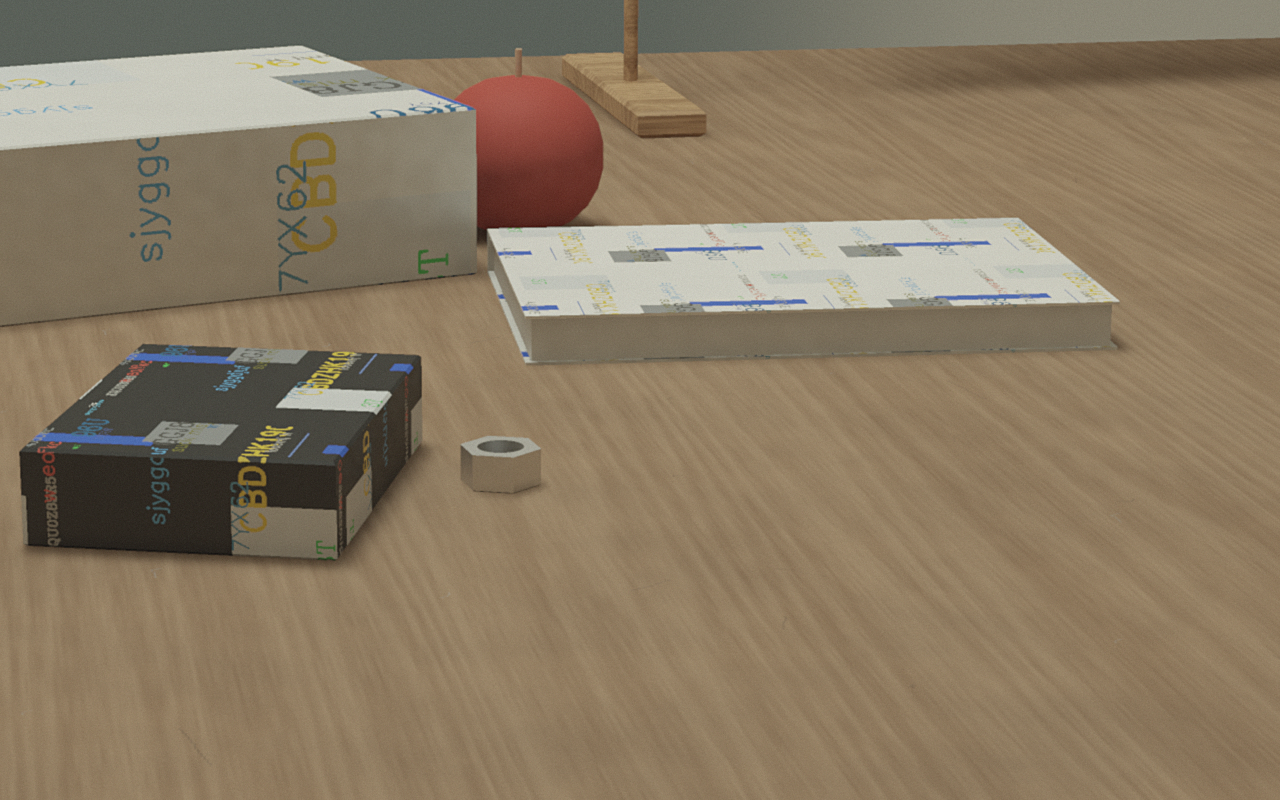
From the camera, how far is the nut at pixel (500,464)? Measure in centimetres. Tell me briefly.
Answer:
84.7 cm.
From the camera, how far is the book at pixel (792,291)? Measure in centimetres. Tell me briefly.
Answer:
101.0 cm.
From the camera, how far is the box at pixel (224,452)? Measure in centimetres. Tell me briefly.
Answer:
79.2 cm.
